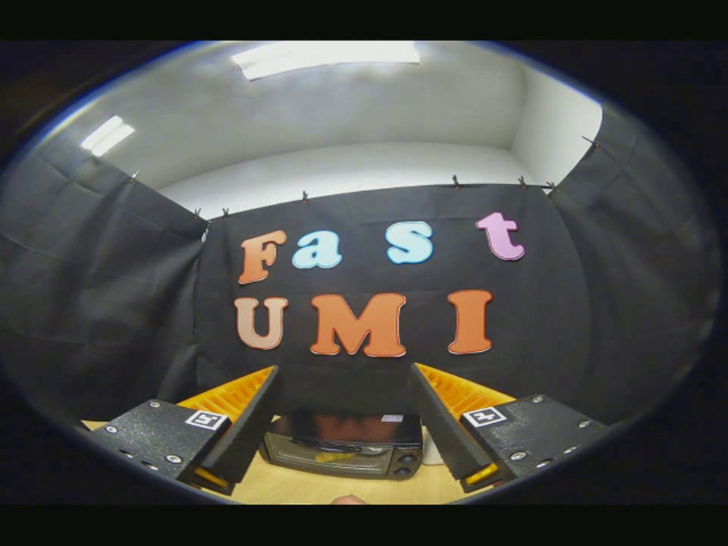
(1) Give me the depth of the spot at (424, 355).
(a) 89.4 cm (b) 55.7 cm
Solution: (a) 89.4 cm
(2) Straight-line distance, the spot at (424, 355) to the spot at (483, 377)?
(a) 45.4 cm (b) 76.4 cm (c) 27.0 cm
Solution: (c) 27.0 cm
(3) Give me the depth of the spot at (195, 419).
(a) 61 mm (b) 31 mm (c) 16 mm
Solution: (a) 61 mm
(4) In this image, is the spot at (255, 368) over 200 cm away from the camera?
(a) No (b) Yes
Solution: (a) No
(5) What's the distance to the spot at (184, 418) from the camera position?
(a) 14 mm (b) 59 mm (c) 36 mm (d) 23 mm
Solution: (b) 59 mm
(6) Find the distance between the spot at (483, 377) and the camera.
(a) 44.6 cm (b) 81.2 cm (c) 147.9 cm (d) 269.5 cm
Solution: (b) 81.2 cm
